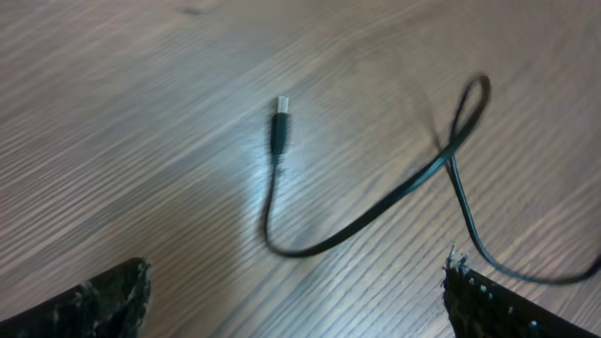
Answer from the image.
Can you tell if the surface at 527,285 is more than 4 inches away from the camera? (yes/no) yes
Please report the distance between the lens and the surface at 34,71. (Unit: inches) approximately 8.0 inches
The surface at 350,192 or the surface at 557,55: which one is nearer the camera? the surface at 350,192
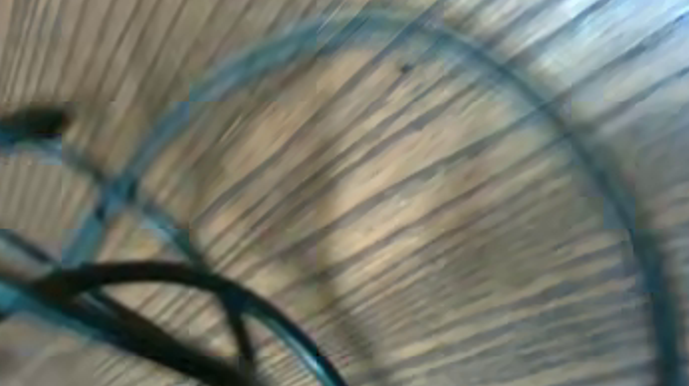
Can you tell if the surface at 134,92 is more than 4 inches away from the camera? (yes/no) yes
Please report the distance between the lens and the surface at 488,32. (Unit: inches) approximately 4.9 inches
The surface at 510,193 or the surface at 419,325: which one is nearer the camera? the surface at 510,193
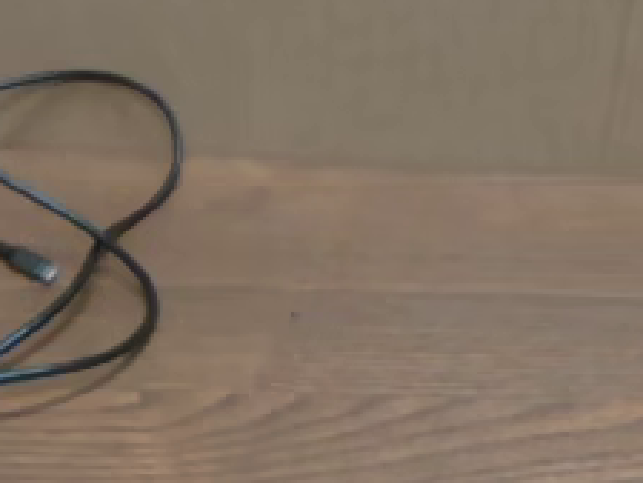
Can you tell if the surface at 155,184 is more than 30 inches away from the camera? (yes/no) no
Please report the distance between the lens and the surface at 612,221. (Unit: inches) approximately 21.3 inches
The surface at 144,124 or the surface at 470,258: which one is nearer the camera? the surface at 470,258
